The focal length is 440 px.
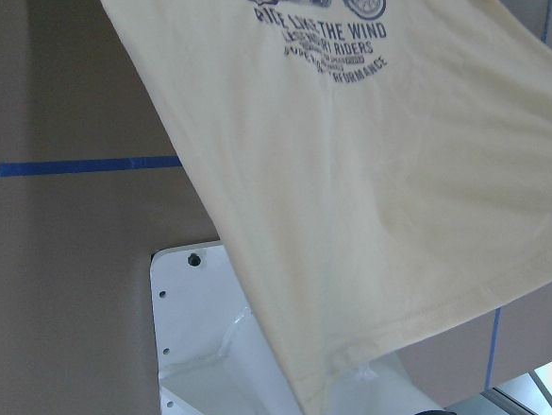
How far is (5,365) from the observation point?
368mm

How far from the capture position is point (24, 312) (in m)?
0.366

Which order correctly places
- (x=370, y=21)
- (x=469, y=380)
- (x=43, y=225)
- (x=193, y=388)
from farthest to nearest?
(x=469, y=380), (x=193, y=388), (x=370, y=21), (x=43, y=225)

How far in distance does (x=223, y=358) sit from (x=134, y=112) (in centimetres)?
25.7

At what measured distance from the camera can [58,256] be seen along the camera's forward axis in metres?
0.368

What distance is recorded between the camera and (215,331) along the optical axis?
44.7cm

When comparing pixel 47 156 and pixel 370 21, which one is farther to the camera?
pixel 370 21

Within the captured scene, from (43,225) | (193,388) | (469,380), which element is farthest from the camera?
(469,380)

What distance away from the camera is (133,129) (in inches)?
14.67

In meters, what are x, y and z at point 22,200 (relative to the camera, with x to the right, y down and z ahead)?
(-0.199, -0.005, 0.347)

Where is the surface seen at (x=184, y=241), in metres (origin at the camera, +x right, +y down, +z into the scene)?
(-0.086, 0.032, 0.414)

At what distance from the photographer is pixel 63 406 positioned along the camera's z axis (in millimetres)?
399

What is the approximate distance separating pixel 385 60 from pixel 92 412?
42.3 cm

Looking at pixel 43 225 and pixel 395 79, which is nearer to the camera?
pixel 43 225

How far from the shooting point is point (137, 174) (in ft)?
1.253

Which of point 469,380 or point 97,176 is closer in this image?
point 97,176

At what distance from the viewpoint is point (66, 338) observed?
0.386m

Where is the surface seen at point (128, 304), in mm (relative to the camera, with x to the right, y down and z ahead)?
(-135, 89, 404)

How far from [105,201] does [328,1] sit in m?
0.253

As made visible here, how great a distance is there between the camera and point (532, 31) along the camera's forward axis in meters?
0.561

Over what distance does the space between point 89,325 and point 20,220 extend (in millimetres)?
110

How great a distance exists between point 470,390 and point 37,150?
679mm

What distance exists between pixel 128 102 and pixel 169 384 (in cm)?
26.8
